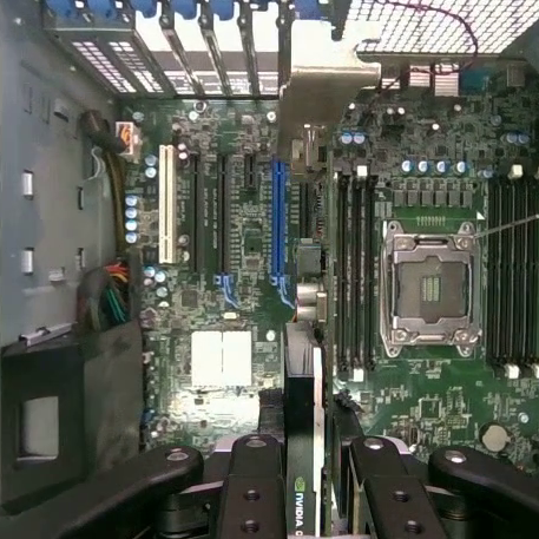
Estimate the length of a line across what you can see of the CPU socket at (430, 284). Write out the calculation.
Actual size ≈ 8.4 cm
Endpoints: (430, 234), (430, 344)
Size in the image = 344 - 234 = 110 px
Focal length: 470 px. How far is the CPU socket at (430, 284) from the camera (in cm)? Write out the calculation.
Depth = focal length × actual size / size in the image = 470 × 8.4 / 110 = 35.9 cm
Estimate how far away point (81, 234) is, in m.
0.294
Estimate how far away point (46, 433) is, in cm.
22.3
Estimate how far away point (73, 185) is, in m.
0.281
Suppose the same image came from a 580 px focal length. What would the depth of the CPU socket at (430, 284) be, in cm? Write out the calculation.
Depth = focal length × actual size / size in the image = 580 × 8.4 / 110 = 44.3 cm
